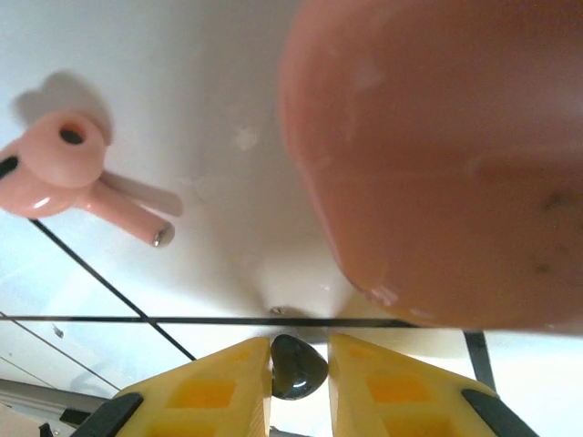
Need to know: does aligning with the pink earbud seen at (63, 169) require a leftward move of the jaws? Yes
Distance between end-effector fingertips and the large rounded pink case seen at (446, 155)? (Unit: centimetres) I'd put it at 6.5 cm.
